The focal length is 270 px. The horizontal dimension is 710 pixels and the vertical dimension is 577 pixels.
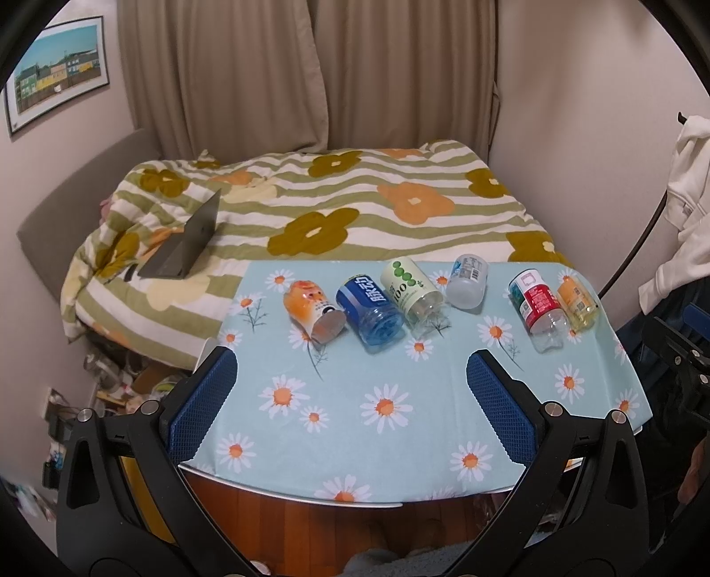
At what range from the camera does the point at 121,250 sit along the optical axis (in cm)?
81.6

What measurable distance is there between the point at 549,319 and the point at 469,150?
3.996 feet

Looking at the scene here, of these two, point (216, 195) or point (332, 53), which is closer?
point (216, 195)

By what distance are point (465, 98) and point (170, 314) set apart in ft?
5.731

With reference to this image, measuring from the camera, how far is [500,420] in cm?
7.7

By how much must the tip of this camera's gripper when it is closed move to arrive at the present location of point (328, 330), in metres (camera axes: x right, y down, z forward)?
(-0.035, 0.047, 0.243)

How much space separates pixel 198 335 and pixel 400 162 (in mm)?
1143

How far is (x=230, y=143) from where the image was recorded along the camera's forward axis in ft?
4.756

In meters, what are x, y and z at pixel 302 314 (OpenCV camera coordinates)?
(-0.070, 0.058, 0.367)

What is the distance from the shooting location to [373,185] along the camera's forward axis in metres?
1.012

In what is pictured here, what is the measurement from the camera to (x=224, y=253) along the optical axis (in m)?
0.847

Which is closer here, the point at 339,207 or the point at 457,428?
the point at 457,428

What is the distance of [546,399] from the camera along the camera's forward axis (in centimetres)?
28.7

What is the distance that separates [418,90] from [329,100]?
51.2 cm

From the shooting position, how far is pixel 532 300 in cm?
35.9

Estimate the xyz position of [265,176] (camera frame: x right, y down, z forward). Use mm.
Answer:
(-420, -451, 1203)

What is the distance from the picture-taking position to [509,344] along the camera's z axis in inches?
14.28

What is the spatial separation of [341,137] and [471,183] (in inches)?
31.52

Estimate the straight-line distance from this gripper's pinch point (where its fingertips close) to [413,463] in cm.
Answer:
23.7

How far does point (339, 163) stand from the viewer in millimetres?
1240

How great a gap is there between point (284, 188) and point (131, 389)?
1079 mm

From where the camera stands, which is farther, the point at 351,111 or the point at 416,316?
the point at 351,111

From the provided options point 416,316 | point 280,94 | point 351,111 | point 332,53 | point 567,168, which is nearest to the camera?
point 416,316

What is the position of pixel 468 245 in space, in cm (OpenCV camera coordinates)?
(30.5, -6.9, 67.9)

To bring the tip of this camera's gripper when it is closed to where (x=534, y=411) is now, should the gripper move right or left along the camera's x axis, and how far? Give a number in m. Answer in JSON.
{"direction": "right", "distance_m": 0.058}

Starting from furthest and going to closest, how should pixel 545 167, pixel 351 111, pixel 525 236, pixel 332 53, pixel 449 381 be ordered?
pixel 351 111 > pixel 332 53 > pixel 545 167 > pixel 525 236 > pixel 449 381

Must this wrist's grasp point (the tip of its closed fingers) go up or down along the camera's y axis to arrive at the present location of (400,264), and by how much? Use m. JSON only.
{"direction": "up", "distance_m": 0.046}
